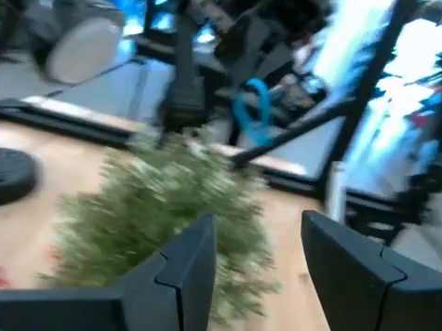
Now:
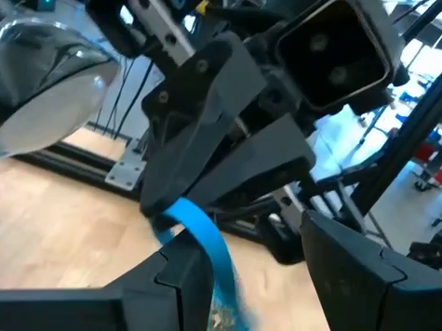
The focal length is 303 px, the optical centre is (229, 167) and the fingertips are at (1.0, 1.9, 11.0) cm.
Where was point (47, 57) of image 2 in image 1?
[80, 10]
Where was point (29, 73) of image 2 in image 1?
[68, 21]
